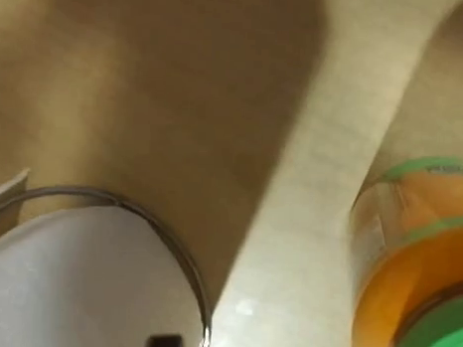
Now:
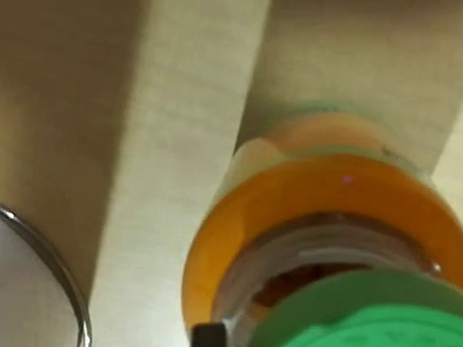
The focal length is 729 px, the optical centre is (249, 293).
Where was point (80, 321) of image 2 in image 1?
[205, 326]
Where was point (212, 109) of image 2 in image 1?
[358, 159]
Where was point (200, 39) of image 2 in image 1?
[360, 98]
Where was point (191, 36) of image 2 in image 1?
[352, 94]
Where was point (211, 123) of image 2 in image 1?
[354, 171]
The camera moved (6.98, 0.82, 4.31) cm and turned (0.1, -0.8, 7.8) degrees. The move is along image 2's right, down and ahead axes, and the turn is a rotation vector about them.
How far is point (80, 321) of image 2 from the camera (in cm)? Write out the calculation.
In image 1: (205, 326)
Lens distortion: small
Without the rotation = (205, 326) rotated by (-0.1, 0.8, -7.8) degrees = (220, 332)
Shift in x = 220 - 80 = 140 px
Pixels from centre = 220 - 249 = -29 px
Depth = (focal length * move right - pixels from centre * move ahead) / shift = (729 * 6.98 - (-29) * 4.31) / 140 = (5088.42 - (-124.99)) / 140 = 5213.41 / 140 = 37.2 cm
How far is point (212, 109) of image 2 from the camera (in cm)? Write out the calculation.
In image 1: (358, 159)
Lens distortion: small
Without the rotation = (358, 159) rotated by (-0.1, 0.8, -7.8) degrees = (349, 146)
Shift in x = 349 - 212 = 137 px
Pixels from centre = 349 - 249 = 100 px
Depth = (focal length * move right - pixels from centre * move ahead) / shift = (729 * 6.98 - 100 * 4.31) / 137 = (5088.42 - 431) / 137 = 4657.42 / 137 = 34.0 cm
